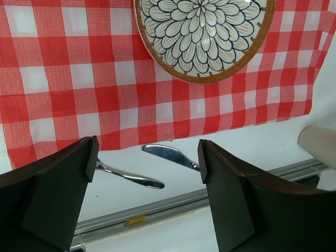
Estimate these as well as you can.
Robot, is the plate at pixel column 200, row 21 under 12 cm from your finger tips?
No.
